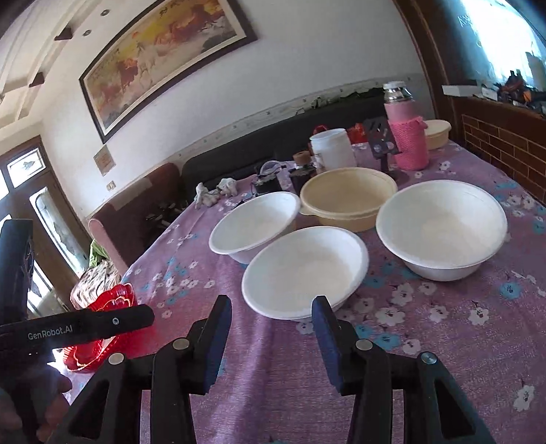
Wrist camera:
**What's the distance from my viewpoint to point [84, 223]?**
2.52 m

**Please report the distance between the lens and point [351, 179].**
0.37 m

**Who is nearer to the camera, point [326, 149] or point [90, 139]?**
Point [326, 149]

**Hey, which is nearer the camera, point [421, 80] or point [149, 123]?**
Point [421, 80]

